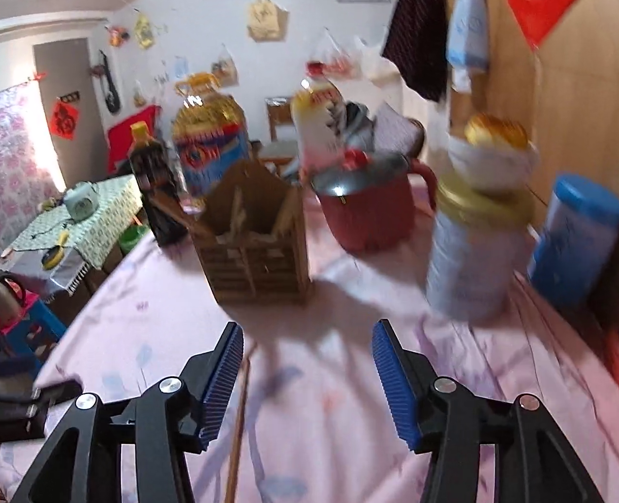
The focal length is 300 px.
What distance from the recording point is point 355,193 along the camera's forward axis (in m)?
0.421

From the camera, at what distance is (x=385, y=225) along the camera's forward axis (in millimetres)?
458

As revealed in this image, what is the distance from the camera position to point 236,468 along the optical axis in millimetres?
236

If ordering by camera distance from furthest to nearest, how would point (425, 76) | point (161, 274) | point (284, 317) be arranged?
point (425, 76), point (161, 274), point (284, 317)

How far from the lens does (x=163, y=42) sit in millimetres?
2026

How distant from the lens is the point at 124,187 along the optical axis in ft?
5.429

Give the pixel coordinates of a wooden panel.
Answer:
(598, 111)

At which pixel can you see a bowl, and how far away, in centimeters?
(491, 166), 25.7 centimeters

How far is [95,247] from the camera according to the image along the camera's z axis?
1400 mm

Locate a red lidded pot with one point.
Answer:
(370, 203)

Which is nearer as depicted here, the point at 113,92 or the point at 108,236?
the point at 108,236

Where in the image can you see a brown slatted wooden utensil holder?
(255,243)

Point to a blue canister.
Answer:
(573,243)

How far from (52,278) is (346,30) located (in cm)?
262.1

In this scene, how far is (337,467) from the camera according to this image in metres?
0.233

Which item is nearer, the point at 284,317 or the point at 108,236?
the point at 284,317

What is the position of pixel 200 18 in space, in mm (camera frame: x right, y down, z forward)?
(-959, -2056, 1895)

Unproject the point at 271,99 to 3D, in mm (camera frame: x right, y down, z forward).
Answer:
(-322, -1312, 2320)

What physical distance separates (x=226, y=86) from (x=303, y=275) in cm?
250.1

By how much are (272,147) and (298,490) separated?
8.248 feet

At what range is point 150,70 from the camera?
2.186 m

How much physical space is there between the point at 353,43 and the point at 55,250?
2.504m
